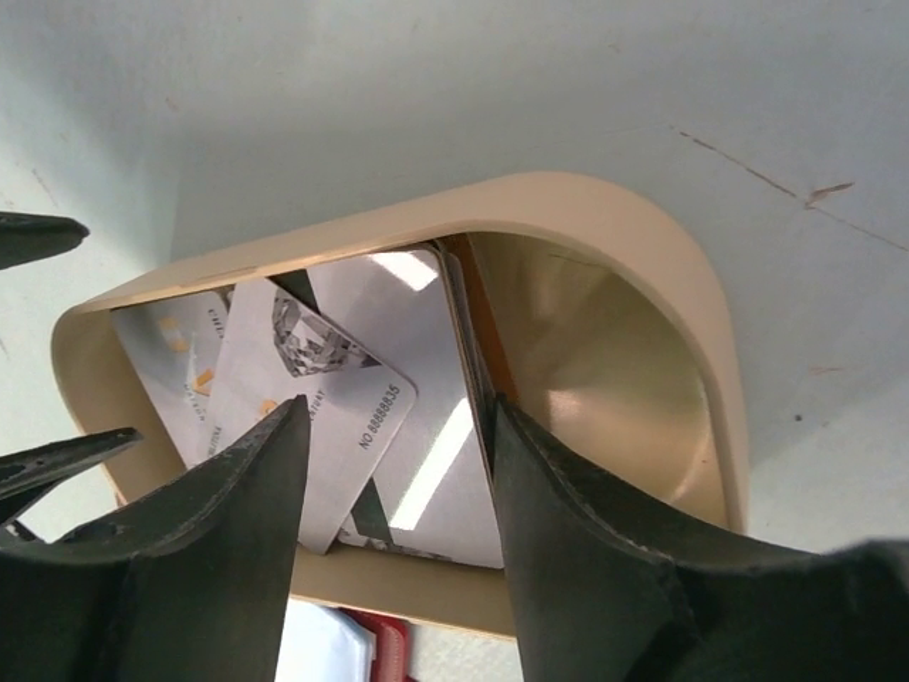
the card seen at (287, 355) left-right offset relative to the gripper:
left: 1.1 in
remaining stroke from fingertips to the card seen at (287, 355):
0.6 in
